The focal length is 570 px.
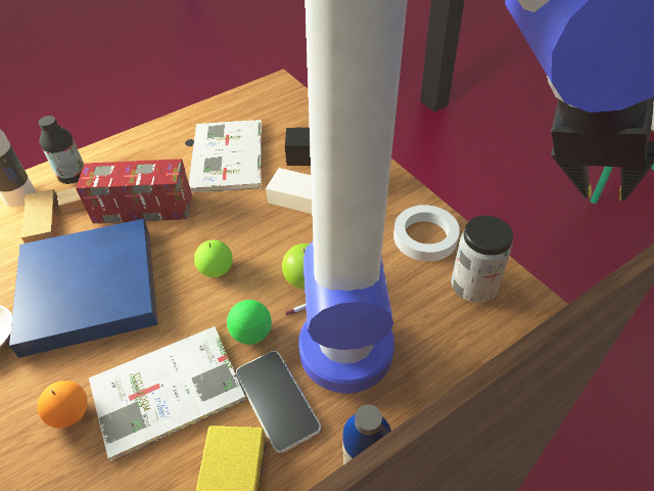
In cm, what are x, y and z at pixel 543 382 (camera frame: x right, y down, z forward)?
(28.1, 17.7, 74.6)

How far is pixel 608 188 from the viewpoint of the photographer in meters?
2.430

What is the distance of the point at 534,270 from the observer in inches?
84.67

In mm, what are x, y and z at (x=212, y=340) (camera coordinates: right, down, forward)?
(-174, 143, 870)

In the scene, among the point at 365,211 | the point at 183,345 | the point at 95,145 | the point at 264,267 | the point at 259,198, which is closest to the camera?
the point at 365,211

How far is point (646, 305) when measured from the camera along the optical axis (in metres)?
2.034

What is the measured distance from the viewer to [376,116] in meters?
0.500

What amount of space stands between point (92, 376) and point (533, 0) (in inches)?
29.31

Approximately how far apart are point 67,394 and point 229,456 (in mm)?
237

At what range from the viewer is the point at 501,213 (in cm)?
235.2

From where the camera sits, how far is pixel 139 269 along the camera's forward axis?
3.063 feet

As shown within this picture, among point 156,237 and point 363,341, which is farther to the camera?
point 156,237

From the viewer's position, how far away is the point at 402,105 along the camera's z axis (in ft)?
9.386

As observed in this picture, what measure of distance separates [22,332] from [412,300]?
59.7 cm

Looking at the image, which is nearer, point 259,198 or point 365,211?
point 365,211

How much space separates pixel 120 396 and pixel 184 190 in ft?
1.271

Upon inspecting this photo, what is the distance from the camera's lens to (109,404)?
2.638ft
